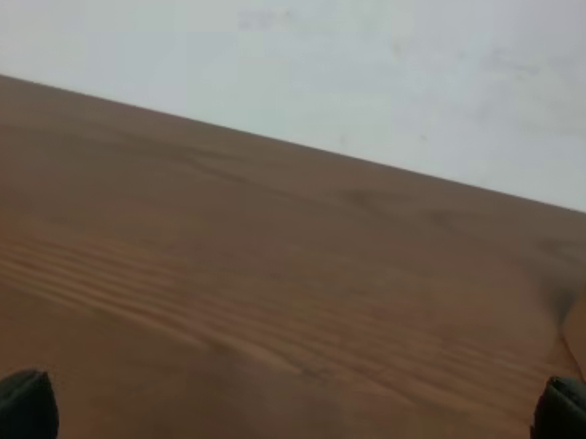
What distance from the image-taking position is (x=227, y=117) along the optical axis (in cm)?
65.1

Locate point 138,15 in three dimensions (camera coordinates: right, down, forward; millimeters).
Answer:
(-184, -243, 613)

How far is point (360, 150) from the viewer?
63.4cm

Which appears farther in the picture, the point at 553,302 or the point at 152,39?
the point at 152,39

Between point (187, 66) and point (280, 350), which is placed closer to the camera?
point (280, 350)

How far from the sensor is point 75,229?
1.372ft

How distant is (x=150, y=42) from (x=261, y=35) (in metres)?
0.14

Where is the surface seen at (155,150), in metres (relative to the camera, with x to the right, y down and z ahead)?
(-0.148, -0.074, 0.558)

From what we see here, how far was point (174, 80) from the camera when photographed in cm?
64.2

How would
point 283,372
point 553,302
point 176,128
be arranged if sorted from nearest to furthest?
point 283,372 → point 553,302 → point 176,128

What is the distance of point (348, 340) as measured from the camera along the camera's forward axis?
35.3 cm

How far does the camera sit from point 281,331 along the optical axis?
0.35 meters

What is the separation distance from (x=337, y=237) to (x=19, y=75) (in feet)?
1.66

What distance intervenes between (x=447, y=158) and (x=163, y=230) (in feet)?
1.16

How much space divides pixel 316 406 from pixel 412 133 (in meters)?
0.39

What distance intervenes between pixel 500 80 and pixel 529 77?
0.03 m

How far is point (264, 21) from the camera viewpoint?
1.916 ft

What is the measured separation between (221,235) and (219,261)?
0.04m

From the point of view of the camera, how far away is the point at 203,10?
593 mm

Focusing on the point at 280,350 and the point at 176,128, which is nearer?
the point at 280,350

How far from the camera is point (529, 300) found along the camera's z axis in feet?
1.39

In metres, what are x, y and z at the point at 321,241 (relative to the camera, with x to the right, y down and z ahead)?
(0.025, 0.020, 0.455)

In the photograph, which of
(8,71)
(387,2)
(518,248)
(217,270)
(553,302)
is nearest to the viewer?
(217,270)
